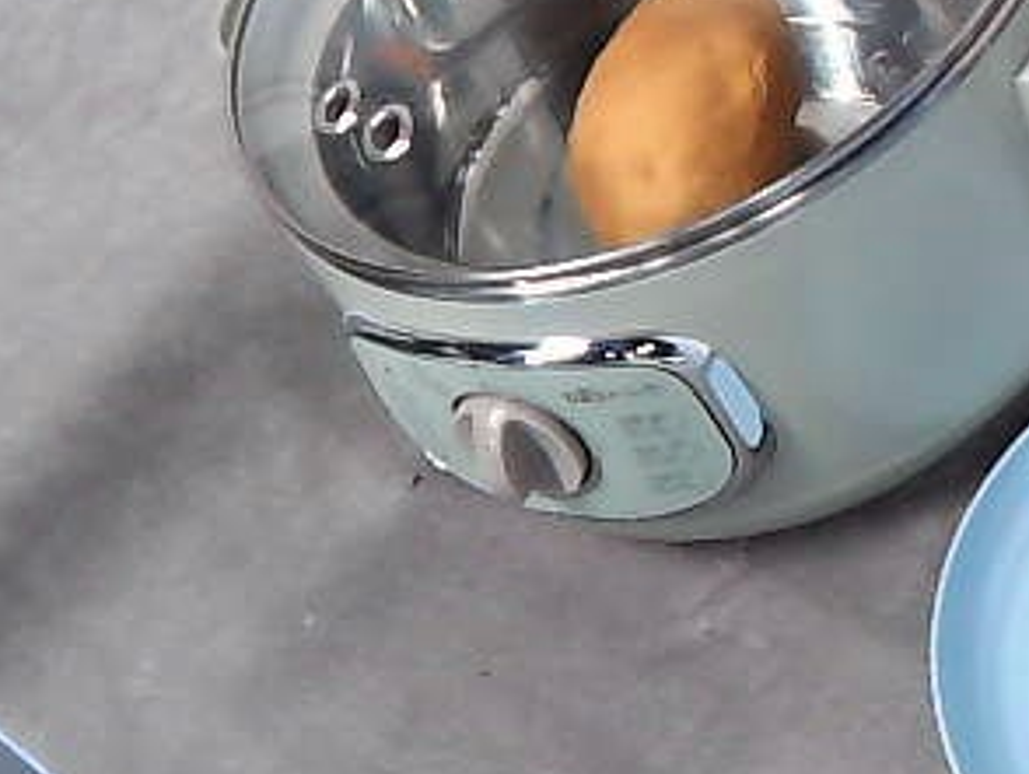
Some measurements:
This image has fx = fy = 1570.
Does the knob @ (533, 453) fit in 6.6 centimeters of space side to side?

yes

checking depth order, the knob @ (533, 453) or the lid @ (414, 47) nearer the camera? Reply in plain English.

Of the lid @ (414, 47) and the knob @ (533, 453), the one nearer the lens is the knob.

the depth at the potato? Report lengths in centimeters. Reply in plain English.

The distance between the lens and the potato is 43.9 centimeters.

Any idea how far the knob @ (533, 453) is from the potato @ (687, 103)? Report lengths in centimeters. Reply in plain English.

The vector from the knob @ (533, 453) to the potato @ (687, 103) has a length of 11.0 centimeters.

